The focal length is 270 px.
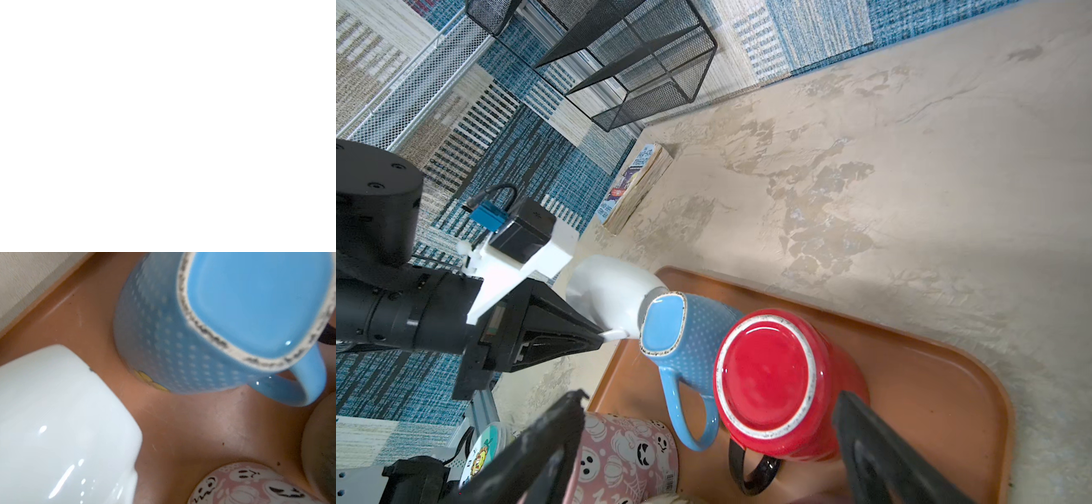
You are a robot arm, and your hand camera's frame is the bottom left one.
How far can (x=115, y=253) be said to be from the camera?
177 millimetres

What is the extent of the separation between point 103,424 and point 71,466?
0.017 metres

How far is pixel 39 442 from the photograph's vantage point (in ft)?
0.243

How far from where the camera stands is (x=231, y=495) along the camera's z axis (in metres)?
0.167

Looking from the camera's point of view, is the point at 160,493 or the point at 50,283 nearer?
the point at 50,283

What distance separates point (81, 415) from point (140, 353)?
0.049m

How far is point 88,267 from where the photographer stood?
170 mm

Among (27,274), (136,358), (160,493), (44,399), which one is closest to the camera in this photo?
(44,399)

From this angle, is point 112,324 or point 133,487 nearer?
point 133,487

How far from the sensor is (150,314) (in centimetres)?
9.9

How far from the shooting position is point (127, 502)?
94 mm

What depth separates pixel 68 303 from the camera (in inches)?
6.73

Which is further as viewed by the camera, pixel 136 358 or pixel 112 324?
pixel 112 324

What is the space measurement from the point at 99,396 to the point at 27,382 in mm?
24

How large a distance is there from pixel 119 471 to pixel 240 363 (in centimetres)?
5.3

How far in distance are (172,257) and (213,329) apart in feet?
0.083

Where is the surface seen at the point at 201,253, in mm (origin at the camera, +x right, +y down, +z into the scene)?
(9, -35, 84)

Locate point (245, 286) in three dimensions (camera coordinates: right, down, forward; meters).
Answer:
(0.023, -0.026, 0.088)

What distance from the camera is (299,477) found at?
0.711 ft

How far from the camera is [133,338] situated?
0.407 ft

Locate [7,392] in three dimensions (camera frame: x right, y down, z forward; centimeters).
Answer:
(-5.1, 0.4, 7.8)

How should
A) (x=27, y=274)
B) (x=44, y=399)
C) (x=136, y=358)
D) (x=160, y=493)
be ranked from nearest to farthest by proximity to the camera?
1. (x=44, y=399)
2. (x=136, y=358)
3. (x=27, y=274)
4. (x=160, y=493)

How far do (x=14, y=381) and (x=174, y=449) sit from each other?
0.433 ft
